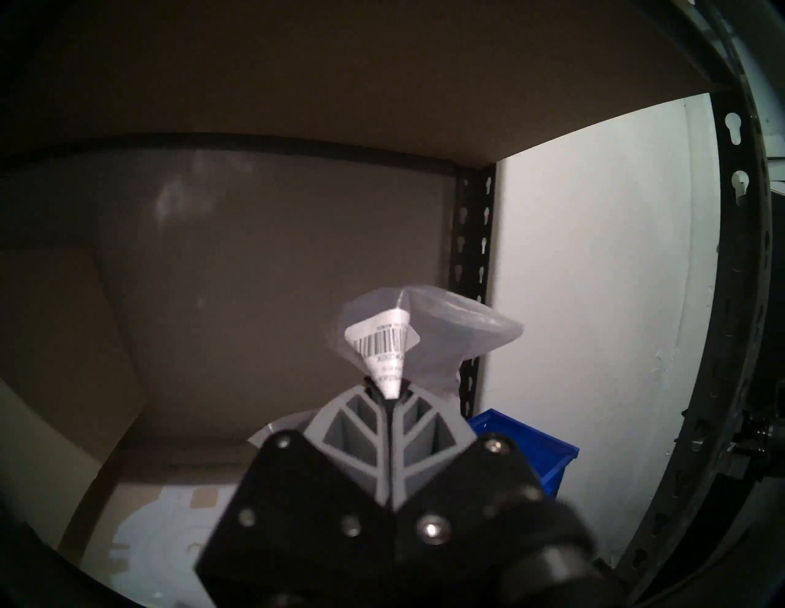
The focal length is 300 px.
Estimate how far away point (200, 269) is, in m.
0.313
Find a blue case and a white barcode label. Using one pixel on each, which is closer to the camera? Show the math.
Blue case: at (531, 441), depth ≈ 29.2 cm
White barcode label: at (382, 344), depth ≈ 11.7 cm
Comparison: 11.7 < 29.2
Closer: white barcode label
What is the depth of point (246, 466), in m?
0.263
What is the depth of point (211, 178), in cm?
29.7
